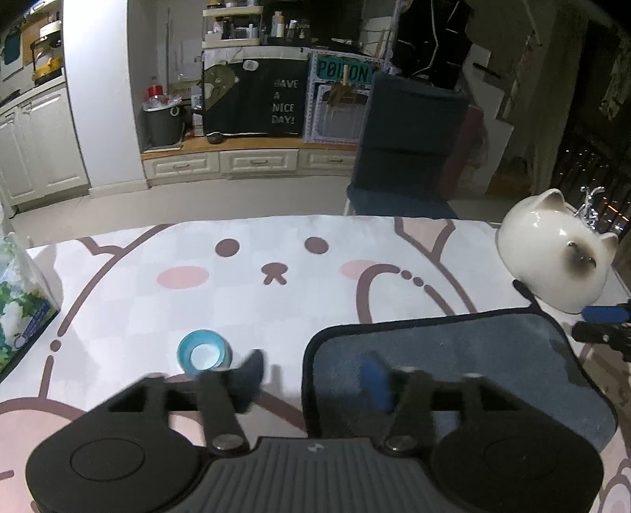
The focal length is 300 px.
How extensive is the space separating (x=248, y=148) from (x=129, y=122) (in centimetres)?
76.5

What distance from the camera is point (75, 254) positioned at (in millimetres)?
251

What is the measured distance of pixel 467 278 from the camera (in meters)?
0.292

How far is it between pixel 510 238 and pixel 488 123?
201.8cm

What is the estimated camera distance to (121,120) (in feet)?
4.037

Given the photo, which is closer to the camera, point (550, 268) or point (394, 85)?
point (550, 268)

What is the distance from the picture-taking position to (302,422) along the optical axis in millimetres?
183

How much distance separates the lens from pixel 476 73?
51.40 inches

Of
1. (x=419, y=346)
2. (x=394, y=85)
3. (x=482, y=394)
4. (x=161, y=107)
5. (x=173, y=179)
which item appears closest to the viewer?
(x=482, y=394)

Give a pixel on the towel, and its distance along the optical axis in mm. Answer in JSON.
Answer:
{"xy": [454, 355], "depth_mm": 219}

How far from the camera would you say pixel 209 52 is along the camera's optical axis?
1160 mm

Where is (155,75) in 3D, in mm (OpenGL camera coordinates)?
(-1050, 1405, -1352)

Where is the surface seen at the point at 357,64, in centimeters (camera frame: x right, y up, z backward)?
(24.0, 126.4, -130.1)

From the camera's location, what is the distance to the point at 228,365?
20.4 cm

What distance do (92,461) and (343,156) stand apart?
6.262 feet

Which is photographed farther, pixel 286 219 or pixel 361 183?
pixel 361 183

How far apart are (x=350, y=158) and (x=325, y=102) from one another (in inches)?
16.15

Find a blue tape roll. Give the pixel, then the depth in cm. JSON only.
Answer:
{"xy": [204, 351], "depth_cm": 20.1}

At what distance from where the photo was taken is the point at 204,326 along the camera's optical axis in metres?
0.221
